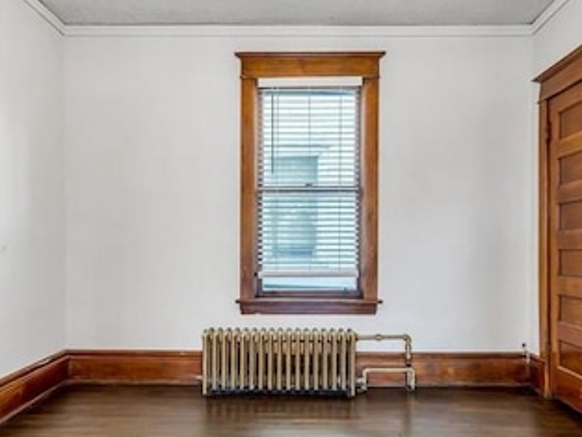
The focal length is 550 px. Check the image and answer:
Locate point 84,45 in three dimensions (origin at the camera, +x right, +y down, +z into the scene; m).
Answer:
(-1.62, -1.35, 4.42)

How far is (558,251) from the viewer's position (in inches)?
149

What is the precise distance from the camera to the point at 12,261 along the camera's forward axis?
356 centimetres

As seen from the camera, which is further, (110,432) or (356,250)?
(356,250)

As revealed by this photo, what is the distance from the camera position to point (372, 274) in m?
4.24

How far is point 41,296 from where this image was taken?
13.0 ft

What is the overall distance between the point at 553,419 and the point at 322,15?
3196 mm

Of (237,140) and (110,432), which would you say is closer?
(110,432)

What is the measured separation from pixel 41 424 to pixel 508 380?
10.9ft

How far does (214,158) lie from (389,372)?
2149 millimetres

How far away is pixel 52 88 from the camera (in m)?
4.23

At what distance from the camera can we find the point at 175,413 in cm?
354

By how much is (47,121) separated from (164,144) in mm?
850

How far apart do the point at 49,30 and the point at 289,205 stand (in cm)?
220

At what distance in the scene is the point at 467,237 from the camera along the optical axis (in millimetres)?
4278

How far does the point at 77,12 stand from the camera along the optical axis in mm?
4151

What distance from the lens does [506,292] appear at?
4.24 metres

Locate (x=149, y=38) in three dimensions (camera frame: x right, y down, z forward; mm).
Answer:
(-1105, -1403, 4396)

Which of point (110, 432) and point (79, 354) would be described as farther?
point (79, 354)

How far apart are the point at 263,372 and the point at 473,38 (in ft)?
9.97

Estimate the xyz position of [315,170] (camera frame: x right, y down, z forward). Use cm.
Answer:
(19, -37, 435)
